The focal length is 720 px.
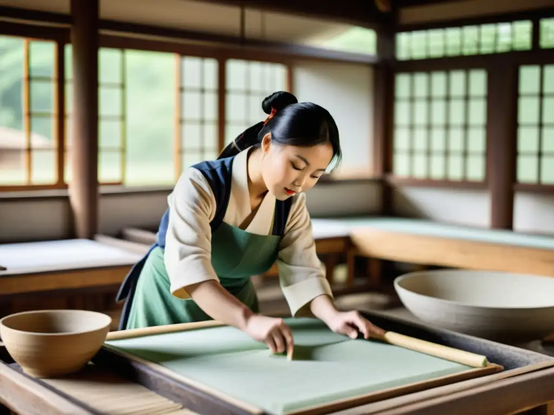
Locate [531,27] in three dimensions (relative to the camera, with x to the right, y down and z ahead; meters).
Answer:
(2.06, -1.47, 5.88)

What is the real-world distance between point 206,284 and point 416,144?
5.37 metres

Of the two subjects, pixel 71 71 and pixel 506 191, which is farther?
pixel 506 191

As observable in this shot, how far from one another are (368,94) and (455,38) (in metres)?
1.04

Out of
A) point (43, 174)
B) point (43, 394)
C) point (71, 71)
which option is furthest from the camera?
point (43, 174)

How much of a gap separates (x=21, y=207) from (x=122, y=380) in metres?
3.70

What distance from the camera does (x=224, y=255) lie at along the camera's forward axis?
2.12 metres

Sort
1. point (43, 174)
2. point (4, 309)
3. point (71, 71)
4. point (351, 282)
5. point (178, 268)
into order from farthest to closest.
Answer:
point (43, 174) > point (351, 282) > point (71, 71) > point (4, 309) > point (178, 268)

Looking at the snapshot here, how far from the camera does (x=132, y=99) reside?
18.0 meters

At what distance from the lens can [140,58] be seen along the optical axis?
701 inches

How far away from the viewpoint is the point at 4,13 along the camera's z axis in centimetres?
474

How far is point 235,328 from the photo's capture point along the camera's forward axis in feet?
6.51

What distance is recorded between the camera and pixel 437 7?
6.50m

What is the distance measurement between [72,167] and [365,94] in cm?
320

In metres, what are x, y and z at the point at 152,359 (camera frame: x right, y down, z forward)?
(-0.28, 0.35, 1.65)

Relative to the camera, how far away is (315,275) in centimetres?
210

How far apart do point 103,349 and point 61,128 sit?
3815mm

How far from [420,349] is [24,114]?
4103 mm

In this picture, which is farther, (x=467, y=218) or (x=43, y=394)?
(x=467, y=218)

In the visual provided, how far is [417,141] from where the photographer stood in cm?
687

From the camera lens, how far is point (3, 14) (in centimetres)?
473

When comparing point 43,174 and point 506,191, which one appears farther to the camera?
point 43,174

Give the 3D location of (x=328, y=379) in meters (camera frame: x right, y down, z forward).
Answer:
(0.11, 0.36, 1.50)
